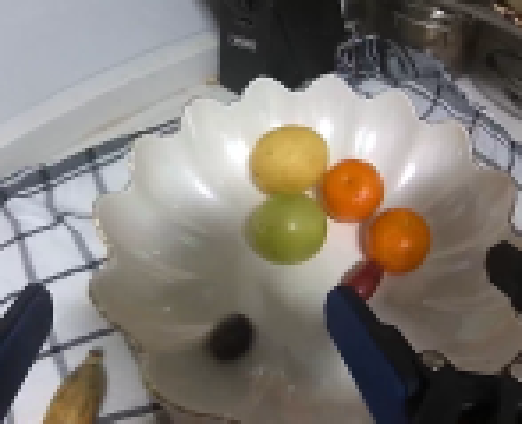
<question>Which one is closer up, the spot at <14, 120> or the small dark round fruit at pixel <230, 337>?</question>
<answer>The small dark round fruit at pixel <230, 337></answer>
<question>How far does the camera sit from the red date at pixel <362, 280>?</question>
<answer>21.9 cm</answer>
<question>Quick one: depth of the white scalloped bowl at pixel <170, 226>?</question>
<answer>24.8 cm</answer>
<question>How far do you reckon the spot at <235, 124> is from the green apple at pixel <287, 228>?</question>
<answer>11.7 cm</answer>
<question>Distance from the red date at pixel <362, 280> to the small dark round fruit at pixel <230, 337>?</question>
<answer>9.1 cm</answer>
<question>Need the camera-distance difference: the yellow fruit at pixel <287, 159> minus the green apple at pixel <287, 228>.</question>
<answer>3.3 cm</answer>
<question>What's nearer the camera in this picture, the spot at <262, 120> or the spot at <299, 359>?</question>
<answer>The spot at <299, 359></answer>
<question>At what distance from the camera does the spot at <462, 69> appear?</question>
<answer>43.7 cm</answer>
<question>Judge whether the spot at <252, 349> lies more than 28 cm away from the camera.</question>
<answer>No</answer>
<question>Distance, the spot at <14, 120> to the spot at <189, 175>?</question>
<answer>21.9 cm</answer>
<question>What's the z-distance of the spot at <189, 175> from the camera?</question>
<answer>27.2 cm</answer>
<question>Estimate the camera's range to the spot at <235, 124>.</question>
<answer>29.0 cm</answer>
